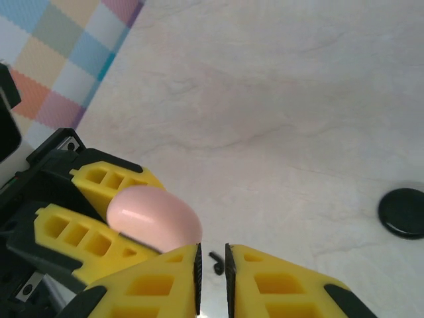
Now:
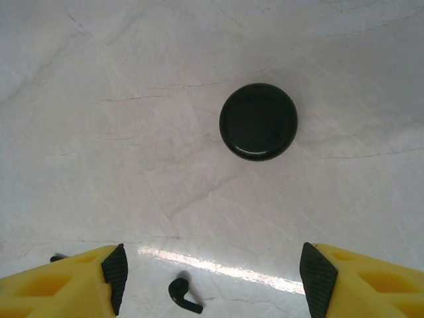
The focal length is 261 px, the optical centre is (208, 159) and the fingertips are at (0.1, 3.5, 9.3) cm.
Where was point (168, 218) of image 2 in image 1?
[313, 256]
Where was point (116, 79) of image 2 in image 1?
[305, 157]
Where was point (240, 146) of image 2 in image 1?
[391, 223]
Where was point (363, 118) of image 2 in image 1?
out of view
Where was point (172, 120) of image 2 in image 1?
[338, 193]
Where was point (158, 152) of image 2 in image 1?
[320, 209]
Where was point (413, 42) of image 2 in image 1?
out of view
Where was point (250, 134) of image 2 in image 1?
[402, 218]
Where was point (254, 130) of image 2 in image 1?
[406, 217]
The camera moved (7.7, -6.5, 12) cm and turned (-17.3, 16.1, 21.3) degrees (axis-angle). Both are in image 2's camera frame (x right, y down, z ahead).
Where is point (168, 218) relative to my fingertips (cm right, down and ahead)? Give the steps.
Same point in image 1: (313, 256)
Lens distortion: small
Without the rotation = (313, 256) rotated by (17.3, -16.1, -21.3) degrees = (244, 144)
Shift in x = 244 - 168 = 76 px
Pixels from centre = 244 - 208 = 36 px
Depth = (focal length * move right - pixels from centre * move ahead) / shift = (261 * 7.7 - 36 * 12) / 76 = (2009.7 - 432) / 76 = 1577.7 / 76 = 20.8 cm
Right of the camera = (x - centre x) * depth / focal length = (168 - 208) * 20.8 / 261 = -3.2 cm
Down from the camera = (y - centre y) * depth / focal length = (218 - 159) * 20.8 / 261 = 4.7 cm
From the fingertips = (right, down, depth) - fingertips = (-3.2, 4.7, 20.8) - (0.1, 3.5, 9.3) = (-3.3, 1.2, 11.5) cm
If I closed now, would that point be between the fingertips? no
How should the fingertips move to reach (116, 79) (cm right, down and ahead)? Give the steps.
Same point in image 1: (305, 157)
Lens distortion: small
Without the rotation = (305, 157) rotated by (17.3, -16.1, -21.3) degrees = (210, 57)
Shift in x = 210 - 116 = 94 px
Pixels from centre = 210 - 208 = 2 px
Depth = (focal length * move right - pixels from centre * move ahead) / shift = (261 * 7.7 - 2 * 12) / 94 = (2009.7 - 24) / 94 = 1985.7 / 94 = 21.1 cm
Right of the camera = (x - centre x) * depth / focal length = (116 - 208) * 21.1 / 261 = -7.4 cm
Down from the camera = (y - centre y) * depth / focal length = (79 - 159) * 21.1 / 261 = -6.5 cm
From the fingertips = (right, down, depth) - fingertips = (-7.4, -6.5, 21.1) - (0.1, 3.5, 9.3) = (-7.5, -10.0, 11.8) cm
If I closed now, would that point be between the fingertips? no
